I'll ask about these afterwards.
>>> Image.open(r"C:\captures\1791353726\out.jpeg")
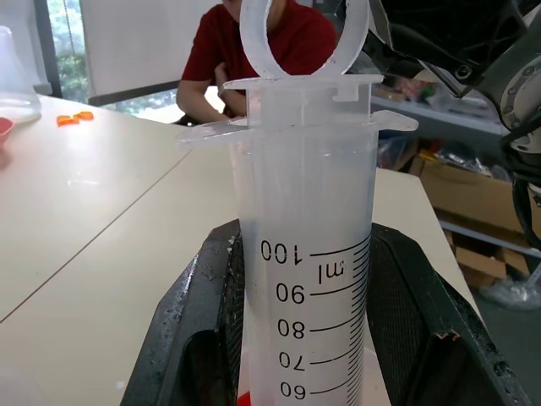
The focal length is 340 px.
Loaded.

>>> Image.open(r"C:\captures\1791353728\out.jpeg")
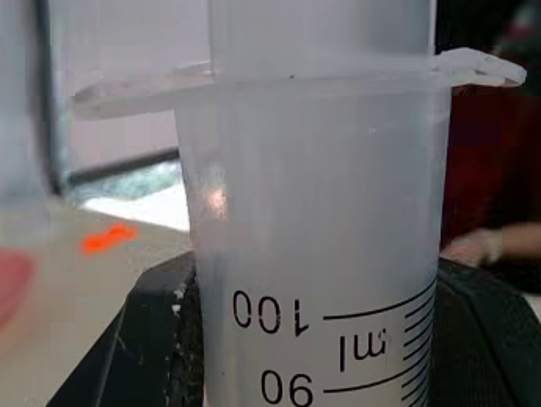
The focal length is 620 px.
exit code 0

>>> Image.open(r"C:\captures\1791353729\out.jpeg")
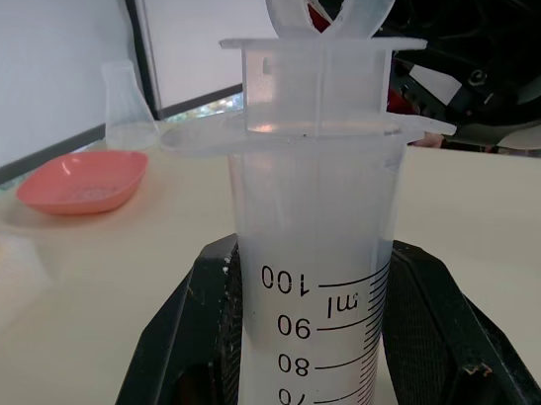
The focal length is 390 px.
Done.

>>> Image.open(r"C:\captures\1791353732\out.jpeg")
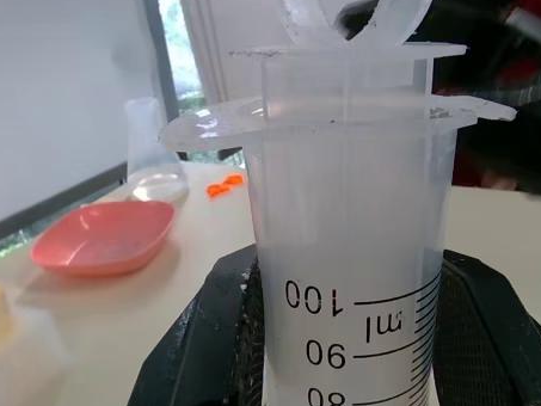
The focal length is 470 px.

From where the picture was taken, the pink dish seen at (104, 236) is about 59.8 centimeters away.
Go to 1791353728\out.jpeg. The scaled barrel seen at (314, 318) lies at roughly 7.3 centimeters from the camera.
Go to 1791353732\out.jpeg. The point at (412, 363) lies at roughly 7.9 centimeters from the camera.
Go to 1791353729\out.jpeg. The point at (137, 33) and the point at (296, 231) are 88.3 centimeters apart.
